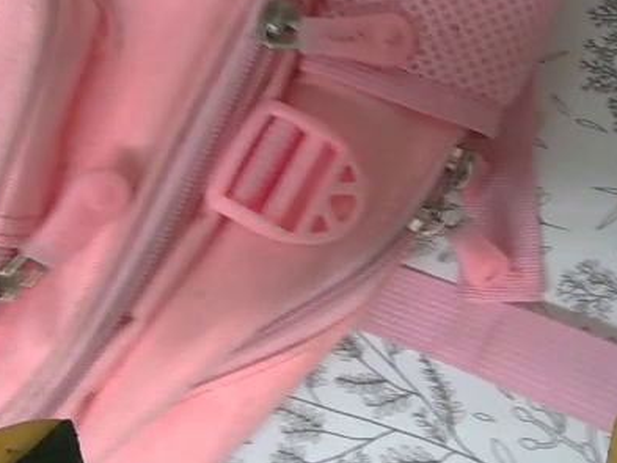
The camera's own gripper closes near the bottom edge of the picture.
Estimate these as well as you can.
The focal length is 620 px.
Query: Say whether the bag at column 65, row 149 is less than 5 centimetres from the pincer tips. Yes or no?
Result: No.
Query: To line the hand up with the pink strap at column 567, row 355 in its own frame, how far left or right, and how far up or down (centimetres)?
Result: 7.3 centimetres right / 5.1 centimetres down.
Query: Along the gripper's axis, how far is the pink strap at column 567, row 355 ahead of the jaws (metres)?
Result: 0.085 metres.
